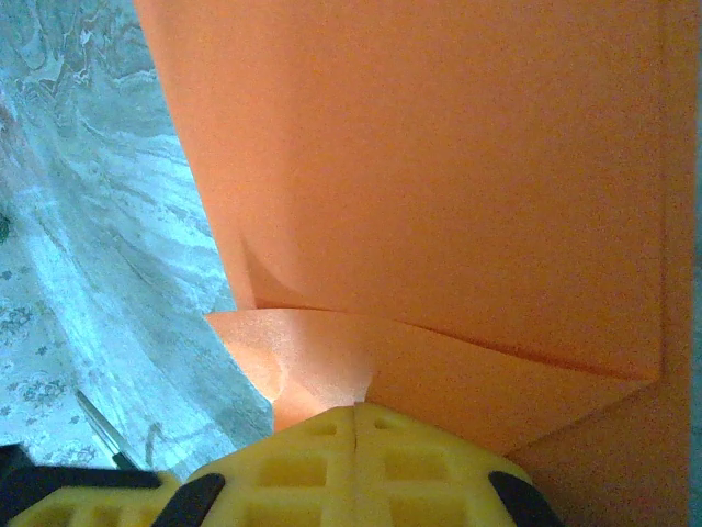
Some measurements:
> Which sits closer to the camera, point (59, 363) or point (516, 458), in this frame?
Point (516, 458)
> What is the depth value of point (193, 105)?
9.3cm
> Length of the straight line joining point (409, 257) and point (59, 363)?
71.4cm
